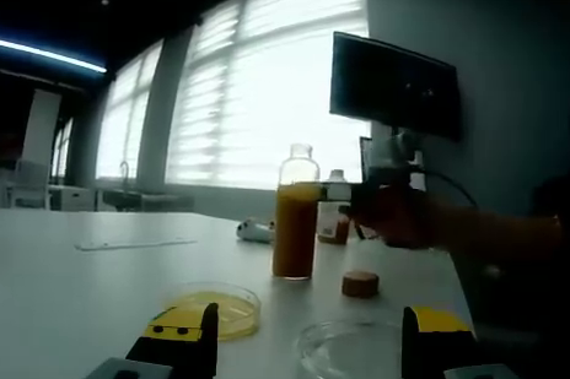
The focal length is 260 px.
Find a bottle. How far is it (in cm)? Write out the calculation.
Pixel: (299, 193)
Edges: (277, 209), (316, 213)
Size in the image = sqrt((316 - 277)**2 + (213 - 209)**2) = 39 px
True size ~ 6.2 cm
Distance from the camera = focal length * true size / size in the image = 260 * 6.2 / 39 = 41.3 cm
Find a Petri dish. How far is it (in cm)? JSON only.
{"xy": [350, 355], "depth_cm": 19.5}
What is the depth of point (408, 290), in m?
0.362
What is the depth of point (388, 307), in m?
0.299
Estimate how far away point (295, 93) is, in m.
1.563
